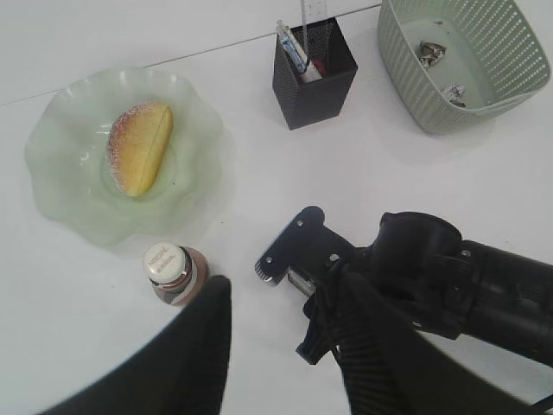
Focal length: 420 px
- range to the spot at column 269, row 36: 0.607 metres
- lens-to-spot at column 505, row 68 distance: 0.566 metres
- measured depth of the spot at column 199, row 386: 0.080 metres
- the spot at column 345, row 90 depth value: 0.505 metres
- direct distance the spot at column 269, row 36–the spot at column 222, row 250: 0.312 metres
- depth at the spot at column 278, row 220: 0.523 metres
